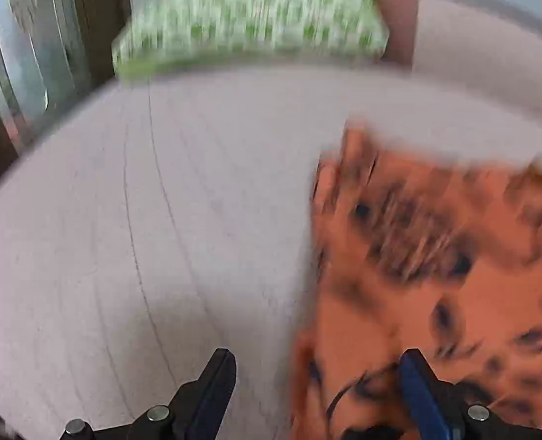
[request] Say which is nearer to the lens: the spot at pixel [364, 228] or the spot at pixel [264, 79].
a: the spot at pixel [264, 79]
b: the spot at pixel [364, 228]
[reply] b
[request] Checking: how far is the spot at pixel [535, 203] from my camera right now?
a: 120 mm
b: 76 mm
c: 189 mm
[reply] c
[request] I want the one farther from the camera, the spot at pixel [349, 28] or the spot at pixel [218, 328].
a: the spot at pixel [349, 28]
b: the spot at pixel [218, 328]
[reply] a
[request] Tell me how far into the scene the spot at pixel [150, 344] sits, measured from the camera.
a: 148 mm
b: 71 mm
c: 34 mm
[reply] a
[request] Estimate, in the real 3D scene, the distance from the spot at pixel [535, 203] to the spot at pixel [349, 28].
a: 107 mm
b: 54 mm
c: 421 mm
d: 212 mm
[reply] c
[request] How far off is the spot at pixel [487, 267] from whoever took this picture?
a: 289 mm
b: 142 mm
[reply] b
